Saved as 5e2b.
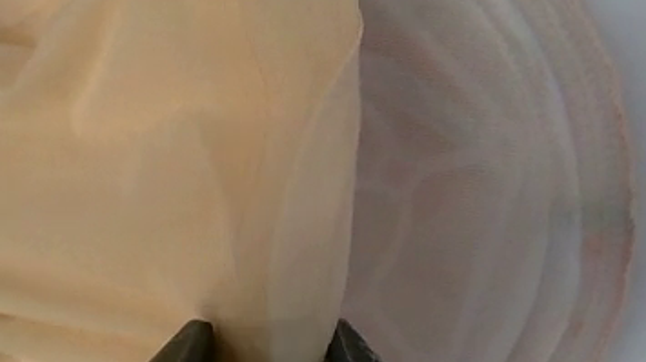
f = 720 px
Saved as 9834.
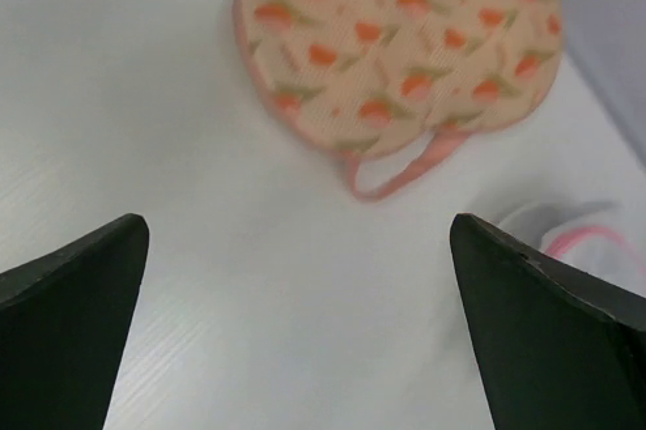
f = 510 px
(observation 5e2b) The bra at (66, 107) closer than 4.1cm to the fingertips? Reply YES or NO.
NO
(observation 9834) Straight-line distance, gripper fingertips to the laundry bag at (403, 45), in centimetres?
30.0cm from the fingertips.
